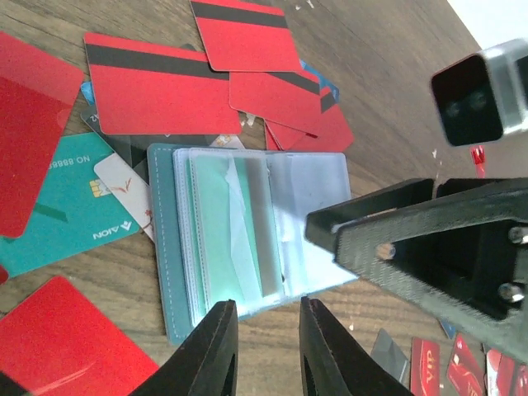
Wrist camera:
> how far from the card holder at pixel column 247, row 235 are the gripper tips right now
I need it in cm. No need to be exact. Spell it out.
ten centimetres
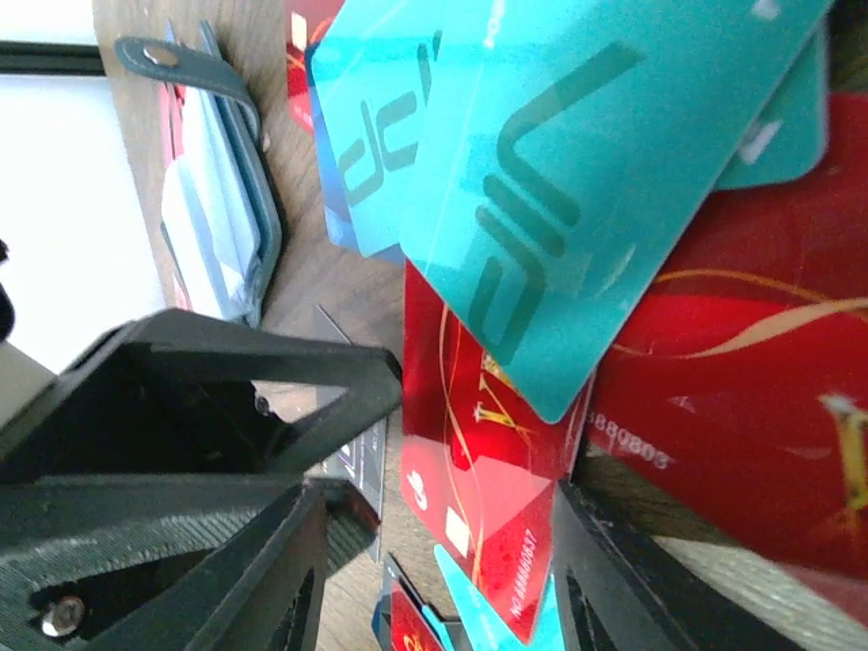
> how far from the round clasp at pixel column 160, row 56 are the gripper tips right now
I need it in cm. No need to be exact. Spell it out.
sixteen centimetres
